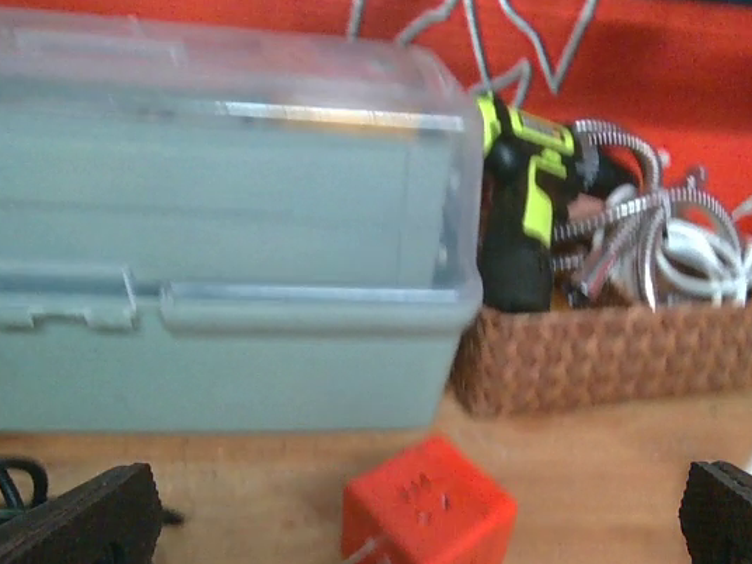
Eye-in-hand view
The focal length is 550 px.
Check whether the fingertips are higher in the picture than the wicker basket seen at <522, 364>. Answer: No.
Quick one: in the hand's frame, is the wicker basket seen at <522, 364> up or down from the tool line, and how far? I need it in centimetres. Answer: You'd move 12.2 cm down.
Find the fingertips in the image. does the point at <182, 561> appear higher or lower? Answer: In the image, the point at <182, 561> appears lower than the fingertips.
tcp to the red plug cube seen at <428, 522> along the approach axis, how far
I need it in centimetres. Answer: Approx. 10.2 cm.
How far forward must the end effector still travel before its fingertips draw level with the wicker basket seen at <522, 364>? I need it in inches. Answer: It's 9.1 in.
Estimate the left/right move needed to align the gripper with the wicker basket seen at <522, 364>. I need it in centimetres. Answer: Just about 6.7 cm to the right.
